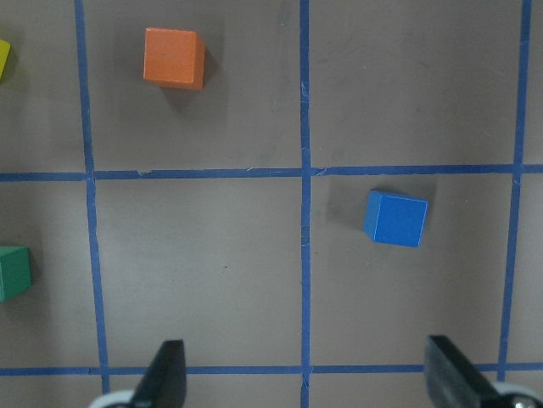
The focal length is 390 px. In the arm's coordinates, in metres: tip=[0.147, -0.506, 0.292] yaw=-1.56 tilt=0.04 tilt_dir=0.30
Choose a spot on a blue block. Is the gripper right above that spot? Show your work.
Blue block: at (394, 216)
Spot straight below the gripper: (287, 235)
Gap right in the image ≈ 0.107 m
Gap up in the image ≈ 0.026 m
Image right, in the arm's axes = (cos(yaw), sin(yaw)) = (cos(-1.56), sin(-1.56)) = (0.011, -1.000)
Image up, in the arm's axes = (-sin(yaw), cos(yaw)) = (1.000, 0.011)
Move = gap right × image right + gap up × image up = 0.107 × (0.011, -1.000) + 0.026 × (1.000, 0.011) = (0.027, -0.107) m
Target = tip + move = (0.147, -0.506) + (0.027, -0.107) = (0.174, -0.613) m
Length of the move = √(0.027² + (-0.107)²) = 0.110 m
Lined up (within 0.02 m)? 0.110 ≥ 0.02, so no
